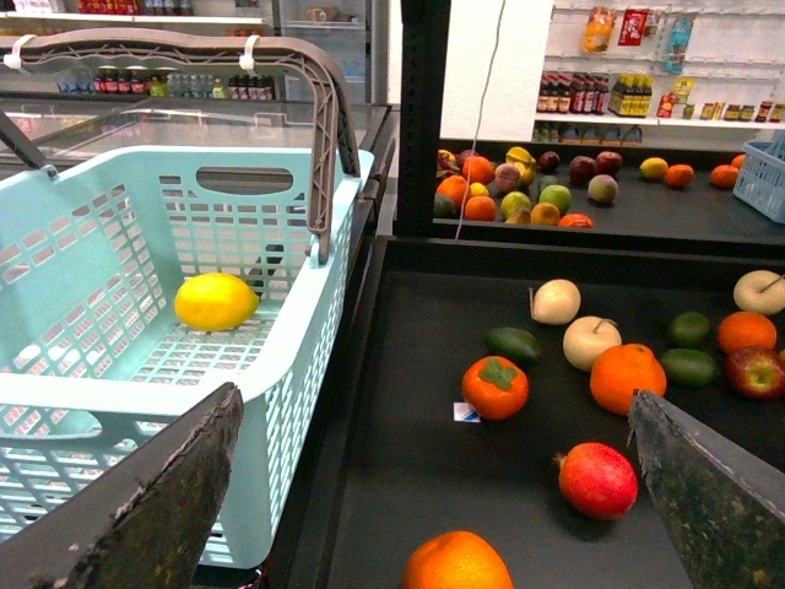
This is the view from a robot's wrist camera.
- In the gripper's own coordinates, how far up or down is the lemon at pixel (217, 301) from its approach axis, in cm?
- The TCP, moving up or down in gripper coordinates to center on the lemon at pixel (217, 301), needs to go 18.7 centimeters down.
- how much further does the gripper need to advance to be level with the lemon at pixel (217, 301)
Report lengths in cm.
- 36.3 centimeters more.
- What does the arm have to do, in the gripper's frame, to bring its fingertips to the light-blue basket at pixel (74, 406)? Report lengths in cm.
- Move 13.1 centimeters left, 6.0 centimeters down and 6.3 centimeters forward.
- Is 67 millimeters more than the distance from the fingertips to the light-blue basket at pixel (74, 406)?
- No
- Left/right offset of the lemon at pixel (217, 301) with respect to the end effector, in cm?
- About 18.9 centimeters left, I think.
